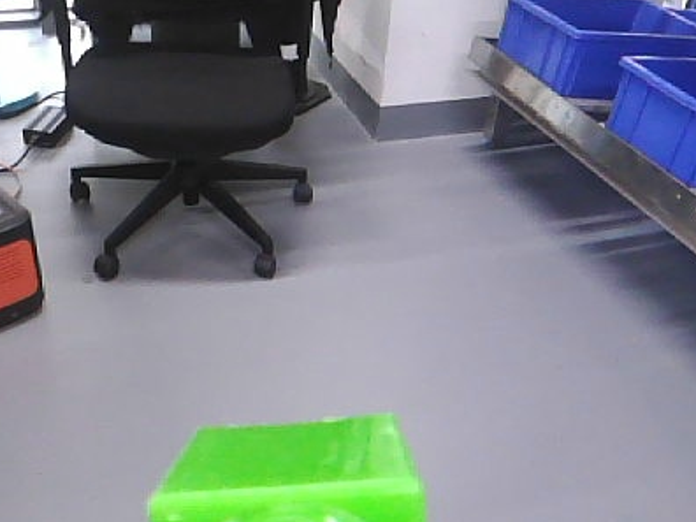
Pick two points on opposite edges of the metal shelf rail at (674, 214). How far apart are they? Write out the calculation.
True size ≈ 10.0 cm
Opposite edges: (664, 228), (695, 189)
Size in the image = √((695 - 664)² + (228 - 189)²) = 50 px
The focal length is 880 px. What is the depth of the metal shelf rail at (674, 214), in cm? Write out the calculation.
Depth = focal length · true size / size in the image = 880 · 10.0 / 50 = 176.0 cm
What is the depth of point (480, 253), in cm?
225.0
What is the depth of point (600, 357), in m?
1.923
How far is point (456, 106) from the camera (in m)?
2.731
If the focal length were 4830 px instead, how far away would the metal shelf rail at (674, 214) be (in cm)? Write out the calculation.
Depth = focal length · true size / size in the image = 4830 · 10.0 / 50 = 966.0 cm
